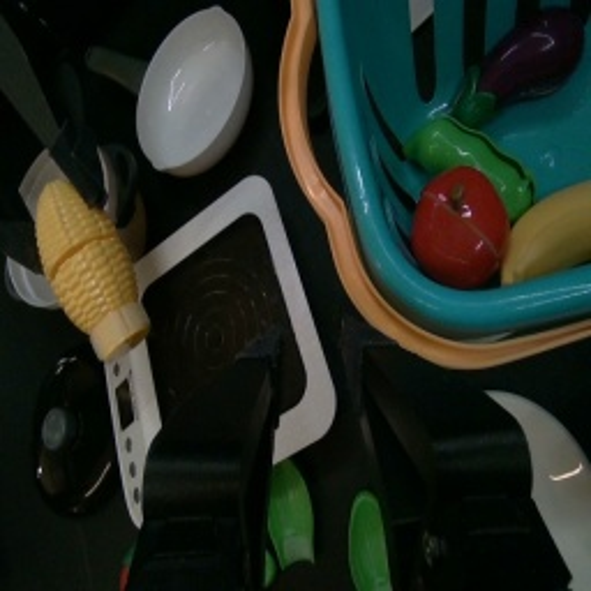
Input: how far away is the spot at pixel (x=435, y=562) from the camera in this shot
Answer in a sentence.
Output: Seen from the camera, the spot at pixel (x=435, y=562) lies at a depth of 8.0 centimeters.
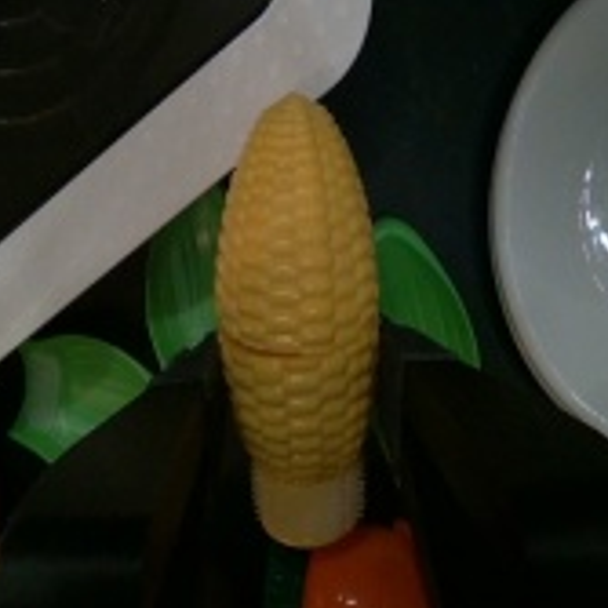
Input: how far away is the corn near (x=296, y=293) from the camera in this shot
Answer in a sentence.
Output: Seen from the camera, the corn near (x=296, y=293) lies at a depth of 11.3 centimeters.
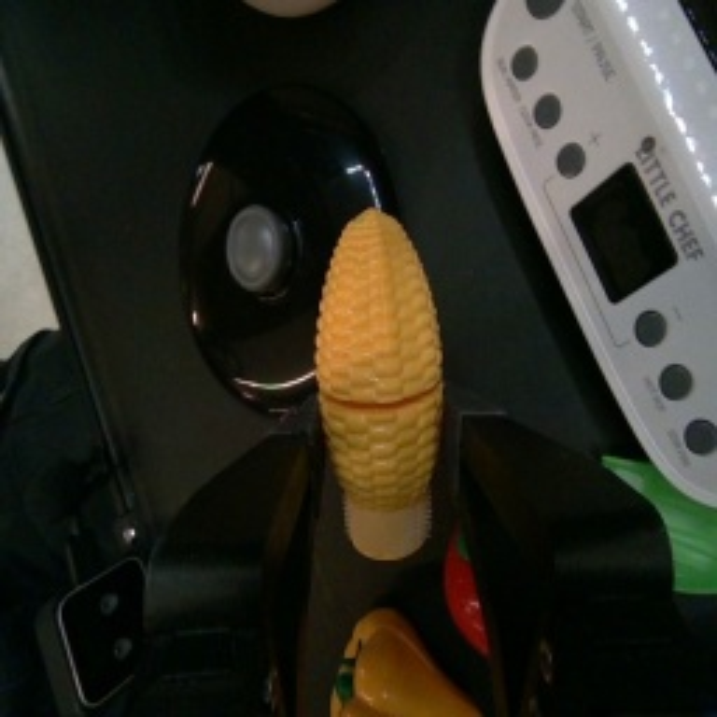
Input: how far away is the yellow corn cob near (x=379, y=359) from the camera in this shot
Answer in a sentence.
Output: Seen from the camera, the yellow corn cob near (x=379, y=359) lies at a depth of 11.3 centimeters.
